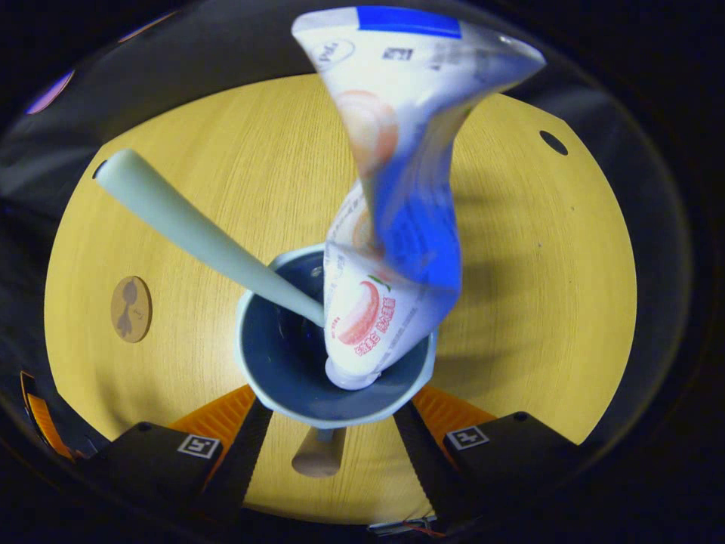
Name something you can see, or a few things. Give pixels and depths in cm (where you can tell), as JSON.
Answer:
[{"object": "coaster", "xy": [131, 309], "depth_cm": 16.6}, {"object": "cup", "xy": [334, 393]}]

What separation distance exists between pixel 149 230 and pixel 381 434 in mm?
332

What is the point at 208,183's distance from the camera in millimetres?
205

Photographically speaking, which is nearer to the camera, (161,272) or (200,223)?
(200,223)

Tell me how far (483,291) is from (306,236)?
155mm

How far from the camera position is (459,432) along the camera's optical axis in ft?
0.212

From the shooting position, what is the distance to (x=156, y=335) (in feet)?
0.545

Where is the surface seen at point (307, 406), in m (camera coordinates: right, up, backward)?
(-0.020, -0.061, -0.082)

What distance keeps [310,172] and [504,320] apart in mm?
228

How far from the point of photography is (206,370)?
6.42 inches

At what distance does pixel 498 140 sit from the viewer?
0.221 metres

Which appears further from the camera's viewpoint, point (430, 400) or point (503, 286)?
point (503, 286)

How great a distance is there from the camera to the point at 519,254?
189 mm

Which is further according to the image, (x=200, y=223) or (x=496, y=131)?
(x=496, y=131)

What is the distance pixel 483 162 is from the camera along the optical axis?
211mm

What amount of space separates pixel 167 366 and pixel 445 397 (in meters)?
0.240

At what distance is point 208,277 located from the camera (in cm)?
18.2

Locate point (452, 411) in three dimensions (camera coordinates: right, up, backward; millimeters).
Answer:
(44, -71, -88)
